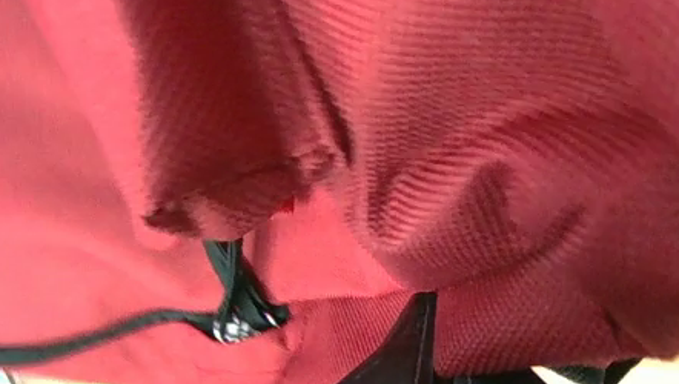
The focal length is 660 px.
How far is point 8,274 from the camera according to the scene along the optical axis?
0.941ft

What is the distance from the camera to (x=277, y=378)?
0.231m

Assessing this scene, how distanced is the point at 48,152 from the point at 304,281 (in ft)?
0.410

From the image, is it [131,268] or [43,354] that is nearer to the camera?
[131,268]

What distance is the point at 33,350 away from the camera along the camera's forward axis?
11.45 inches

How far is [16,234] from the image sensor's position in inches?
11.07

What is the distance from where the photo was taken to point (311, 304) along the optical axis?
0.205 m

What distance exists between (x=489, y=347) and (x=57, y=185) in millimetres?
211

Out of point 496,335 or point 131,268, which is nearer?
point 496,335

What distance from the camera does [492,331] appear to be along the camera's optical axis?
0.098m

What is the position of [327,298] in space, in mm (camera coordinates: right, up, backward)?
(-3, -32, -197)

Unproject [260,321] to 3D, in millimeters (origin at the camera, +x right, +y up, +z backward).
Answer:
(-25, -43, -220)

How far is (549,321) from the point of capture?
96 millimetres

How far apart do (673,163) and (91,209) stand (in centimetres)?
21.8

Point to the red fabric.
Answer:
(523, 307)

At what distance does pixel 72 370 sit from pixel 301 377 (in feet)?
0.388

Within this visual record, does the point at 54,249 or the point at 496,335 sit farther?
the point at 54,249

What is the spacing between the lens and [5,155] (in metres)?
0.280
